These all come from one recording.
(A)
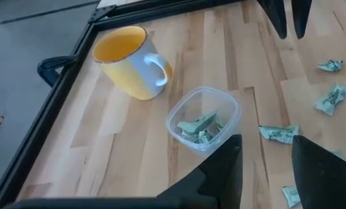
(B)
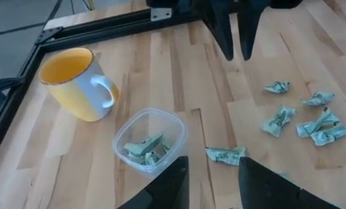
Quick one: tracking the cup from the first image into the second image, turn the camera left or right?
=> left
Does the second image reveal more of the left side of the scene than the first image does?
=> no
